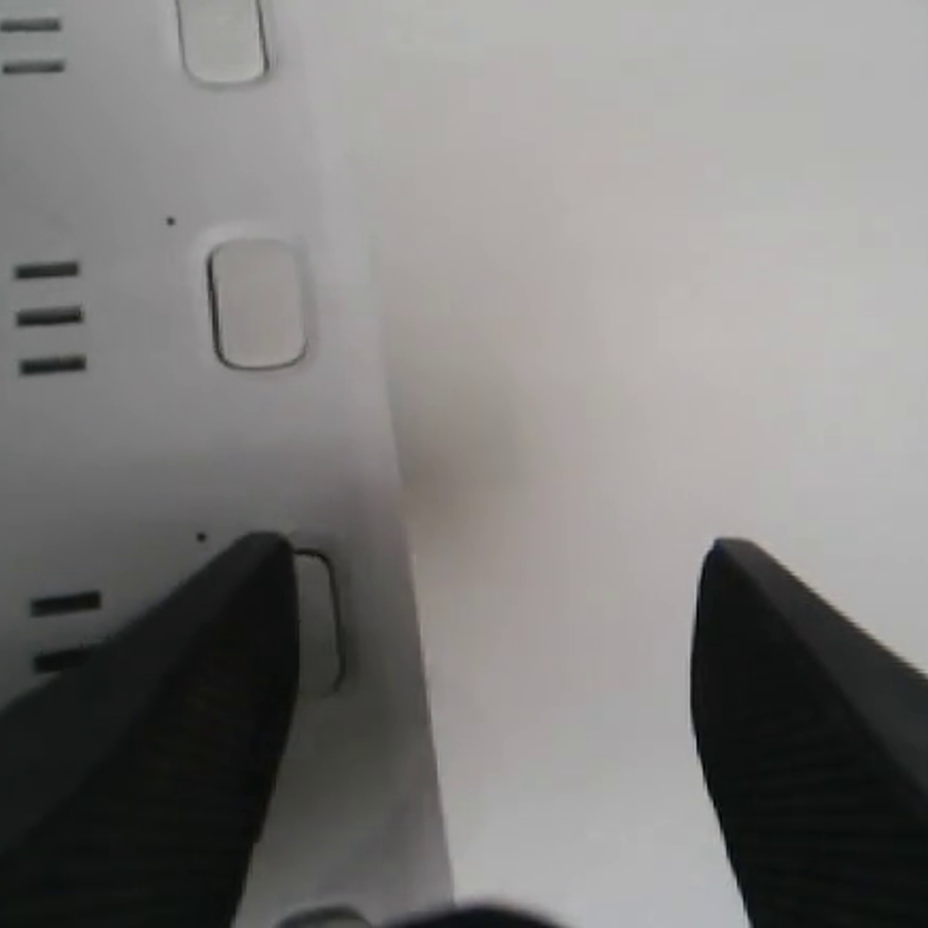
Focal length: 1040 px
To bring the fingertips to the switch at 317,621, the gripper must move 0.8 inches left, 0.1 inches up and 0.3 inches forward.
